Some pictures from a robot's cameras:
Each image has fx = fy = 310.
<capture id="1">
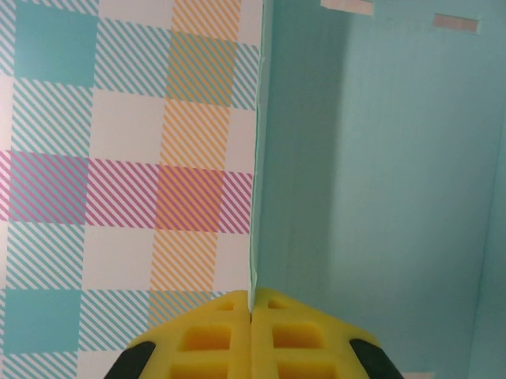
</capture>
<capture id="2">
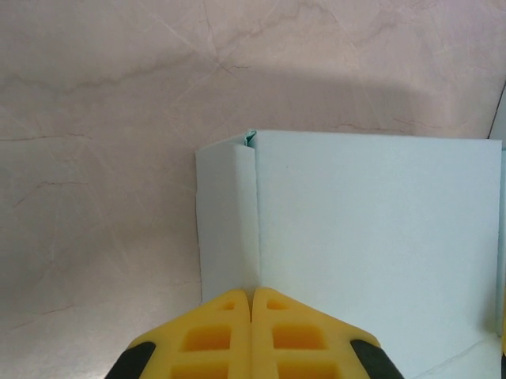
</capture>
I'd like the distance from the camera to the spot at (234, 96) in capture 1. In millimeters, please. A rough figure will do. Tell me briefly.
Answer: It's about 424 millimeters away.
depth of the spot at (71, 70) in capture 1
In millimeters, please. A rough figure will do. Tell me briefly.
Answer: It's roughly 380 millimeters from the lens.
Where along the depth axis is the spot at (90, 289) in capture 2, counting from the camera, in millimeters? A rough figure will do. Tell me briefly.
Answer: Close to 106 millimeters.
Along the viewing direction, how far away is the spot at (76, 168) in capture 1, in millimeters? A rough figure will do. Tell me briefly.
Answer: The spot at (76, 168) in capture 1 sits about 394 millimeters away.
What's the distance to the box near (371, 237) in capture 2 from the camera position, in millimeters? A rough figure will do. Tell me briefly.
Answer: It's about 109 millimeters away.
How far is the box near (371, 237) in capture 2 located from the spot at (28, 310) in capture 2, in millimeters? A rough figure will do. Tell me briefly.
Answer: Roughly 115 millimeters in a straight line.
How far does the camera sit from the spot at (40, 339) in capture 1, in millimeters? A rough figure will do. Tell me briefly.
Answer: I'd estimate 407 millimeters.
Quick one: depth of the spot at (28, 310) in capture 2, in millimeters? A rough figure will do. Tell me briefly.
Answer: The camera is 97 millimeters from the spot at (28, 310) in capture 2.
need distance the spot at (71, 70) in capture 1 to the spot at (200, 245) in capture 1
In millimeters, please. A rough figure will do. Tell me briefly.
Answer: Roughly 278 millimeters.
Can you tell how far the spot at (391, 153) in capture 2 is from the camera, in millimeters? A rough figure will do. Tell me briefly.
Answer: Roughly 112 millimeters.
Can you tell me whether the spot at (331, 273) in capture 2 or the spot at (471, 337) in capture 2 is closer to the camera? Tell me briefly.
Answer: It looks like the spot at (331, 273) in capture 2 is nearer.
